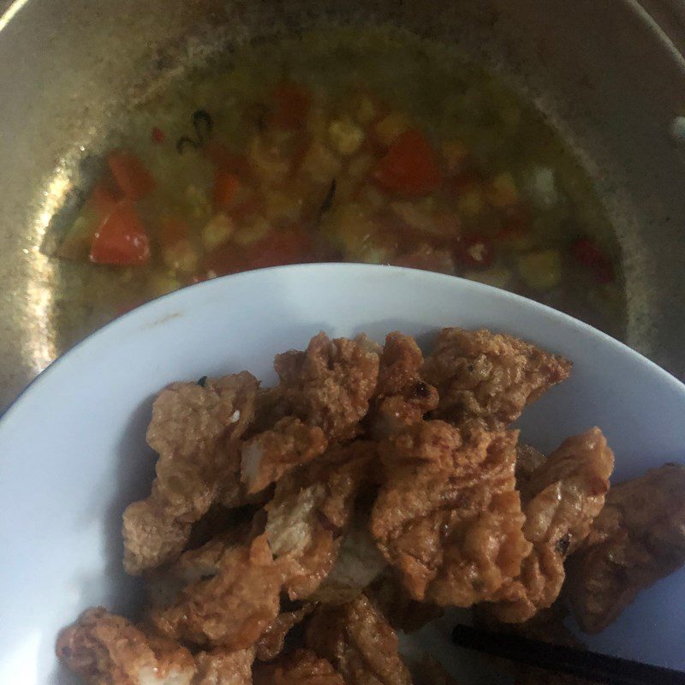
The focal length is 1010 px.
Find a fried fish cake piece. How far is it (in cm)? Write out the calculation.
Pixel: (188, 464)
Edges: (139, 574), (233, 375)
Size in pixels = √((233 − 139)² + (574 − 375)²) = 220 px
True size ≈ 6.0 cm
Depth = focal length × true size ÷ size in pixels = 1010 × 6.0 ÷ 220 = 27.5 cm
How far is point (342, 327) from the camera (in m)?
0.286
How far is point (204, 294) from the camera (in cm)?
26.8
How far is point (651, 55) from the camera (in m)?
0.356
